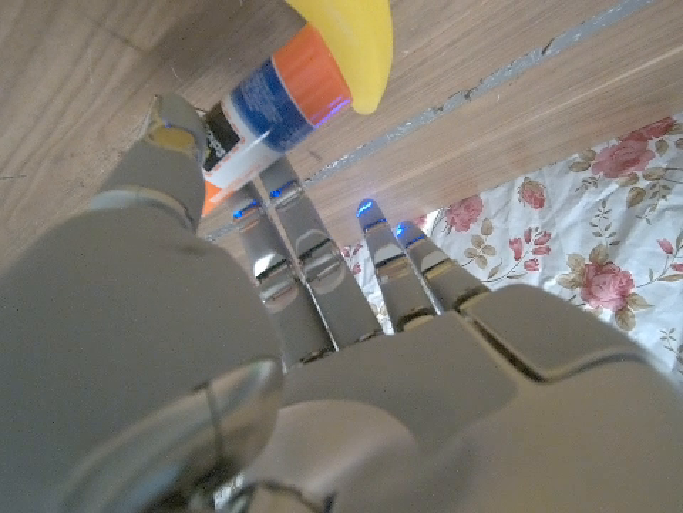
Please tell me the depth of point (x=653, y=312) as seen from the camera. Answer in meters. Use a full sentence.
In this image, the depth of point (x=653, y=312) is roughly 0.351 meters.

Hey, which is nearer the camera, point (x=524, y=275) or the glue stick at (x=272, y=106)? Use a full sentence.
Of the two, point (x=524, y=275) and the glue stick at (x=272, y=106), the one nearest the camera is the glue stick at (x=272, y=106).

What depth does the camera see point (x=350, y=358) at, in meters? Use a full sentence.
Point (x=350, y=358) sits 0.071 meters from the camera.

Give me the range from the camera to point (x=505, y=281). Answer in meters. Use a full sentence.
From the viewpoint of this photo, point (x=505, y=281) is 0.448 meters away.

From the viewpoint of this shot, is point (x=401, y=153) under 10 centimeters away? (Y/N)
N

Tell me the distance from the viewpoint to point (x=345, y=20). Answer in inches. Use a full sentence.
Point (x=345, y=20) has a depth from the camera of 5.6 inches.

